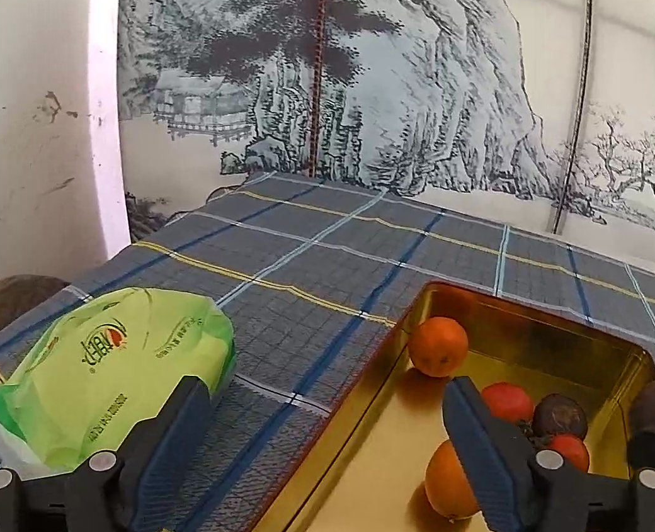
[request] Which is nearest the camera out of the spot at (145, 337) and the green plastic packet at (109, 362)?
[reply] the green plastic packet at (109, 362)
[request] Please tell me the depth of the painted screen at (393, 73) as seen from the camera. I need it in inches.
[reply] 24.8 inches
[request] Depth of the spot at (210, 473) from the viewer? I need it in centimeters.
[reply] 16.7 centimeters
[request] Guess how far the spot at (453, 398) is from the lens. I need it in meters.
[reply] 0.096 meters
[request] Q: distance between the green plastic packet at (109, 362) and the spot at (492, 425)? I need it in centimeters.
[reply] 16.0 centimeters
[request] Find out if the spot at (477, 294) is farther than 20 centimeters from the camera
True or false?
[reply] true
